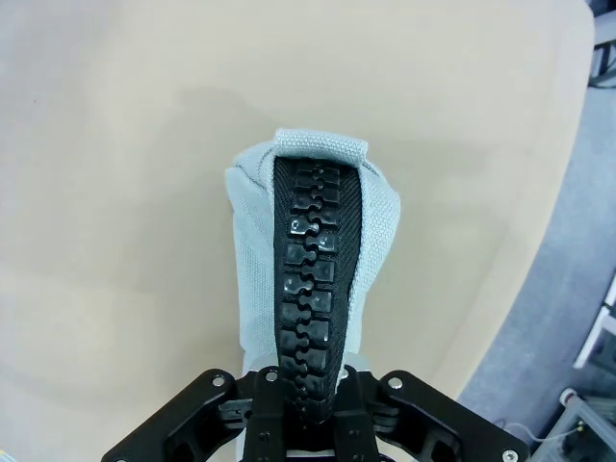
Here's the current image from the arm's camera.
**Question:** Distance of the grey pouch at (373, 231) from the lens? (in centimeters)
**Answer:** 10.6cm

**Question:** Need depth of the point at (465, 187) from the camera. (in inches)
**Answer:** 7.1in

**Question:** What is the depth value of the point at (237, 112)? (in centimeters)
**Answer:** 16.7cm

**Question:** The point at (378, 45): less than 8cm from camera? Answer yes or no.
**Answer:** no

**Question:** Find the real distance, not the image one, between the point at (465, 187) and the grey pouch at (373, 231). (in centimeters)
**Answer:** 10.2cm

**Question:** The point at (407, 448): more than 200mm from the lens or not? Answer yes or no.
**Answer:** no

